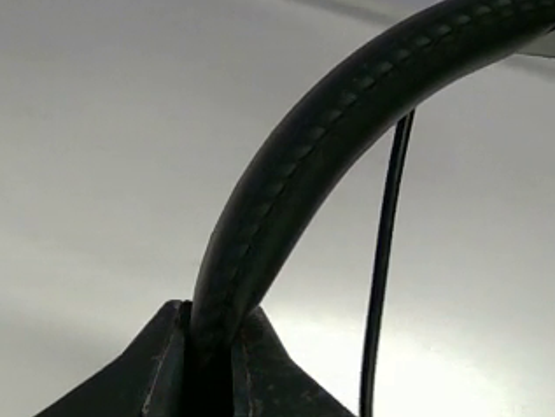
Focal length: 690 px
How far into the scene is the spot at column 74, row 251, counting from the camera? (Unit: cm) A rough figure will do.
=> 38 cm.
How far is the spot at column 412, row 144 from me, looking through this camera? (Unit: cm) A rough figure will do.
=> 46 cm.
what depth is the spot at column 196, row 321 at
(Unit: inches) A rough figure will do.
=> 5 in.
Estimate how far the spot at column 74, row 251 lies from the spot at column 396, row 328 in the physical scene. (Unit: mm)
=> 195 mm.
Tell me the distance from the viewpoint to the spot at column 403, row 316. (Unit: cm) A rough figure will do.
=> 42 cm.
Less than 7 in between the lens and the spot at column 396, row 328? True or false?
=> False.
